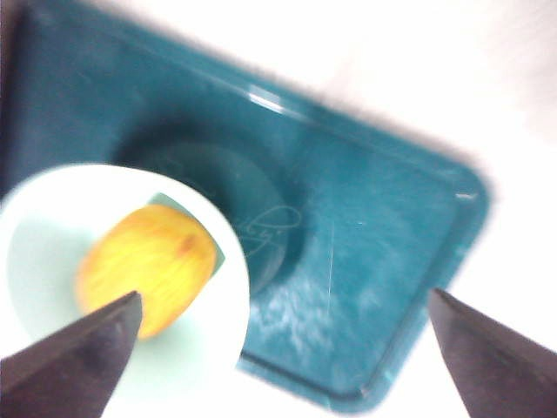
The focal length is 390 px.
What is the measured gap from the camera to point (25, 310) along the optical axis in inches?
7.46

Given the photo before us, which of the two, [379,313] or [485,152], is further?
[379,313]

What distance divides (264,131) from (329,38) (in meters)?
0.054

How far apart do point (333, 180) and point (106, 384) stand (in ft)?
0.450

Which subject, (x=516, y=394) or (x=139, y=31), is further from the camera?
(x=139, y=31)

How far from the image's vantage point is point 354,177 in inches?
7.94

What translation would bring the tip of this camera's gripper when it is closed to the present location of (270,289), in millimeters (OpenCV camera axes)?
(-10, 17, 101)

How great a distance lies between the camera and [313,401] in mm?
242

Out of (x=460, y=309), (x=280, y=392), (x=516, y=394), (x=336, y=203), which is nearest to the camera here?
(x=516, y=394)

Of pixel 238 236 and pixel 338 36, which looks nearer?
pixel 338 36

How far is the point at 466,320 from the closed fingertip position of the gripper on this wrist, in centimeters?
5.1

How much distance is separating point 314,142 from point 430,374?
0.497 ft

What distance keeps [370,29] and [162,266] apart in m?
0.145

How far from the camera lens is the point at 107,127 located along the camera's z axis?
0.209 m

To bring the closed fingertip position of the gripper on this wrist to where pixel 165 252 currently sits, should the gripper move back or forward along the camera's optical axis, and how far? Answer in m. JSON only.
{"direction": "forward", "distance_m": 0.055}

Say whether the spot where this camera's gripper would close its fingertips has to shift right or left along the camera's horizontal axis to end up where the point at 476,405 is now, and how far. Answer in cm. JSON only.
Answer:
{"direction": "right", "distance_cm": 4.7}

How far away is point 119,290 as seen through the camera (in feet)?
0.591

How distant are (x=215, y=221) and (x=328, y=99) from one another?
0.084m

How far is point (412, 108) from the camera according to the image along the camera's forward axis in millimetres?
191

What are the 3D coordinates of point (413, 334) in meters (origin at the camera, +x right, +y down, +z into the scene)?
(0.071, 0.071, 0.219)

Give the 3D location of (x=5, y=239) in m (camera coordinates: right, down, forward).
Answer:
(-0.124, 0.014, 0.174)

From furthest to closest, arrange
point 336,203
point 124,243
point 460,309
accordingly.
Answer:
point 336,203 > point 124,243 > point 460,309

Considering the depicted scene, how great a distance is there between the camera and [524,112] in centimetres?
18.7

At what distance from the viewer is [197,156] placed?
0.208 metres

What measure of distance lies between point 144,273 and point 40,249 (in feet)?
0.182

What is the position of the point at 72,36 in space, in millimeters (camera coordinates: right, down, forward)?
(-106, -86, 196)

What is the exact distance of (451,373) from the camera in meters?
0.110
